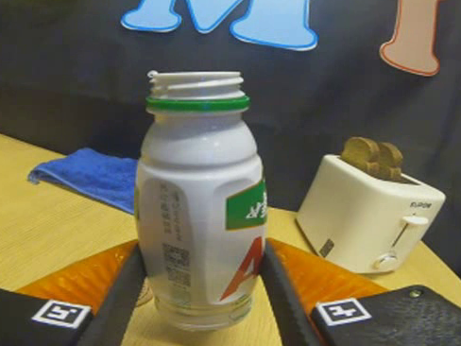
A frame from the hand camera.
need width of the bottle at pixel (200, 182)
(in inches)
Approximately 2.0 in.
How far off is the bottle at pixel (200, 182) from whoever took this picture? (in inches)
4.1 in or so.
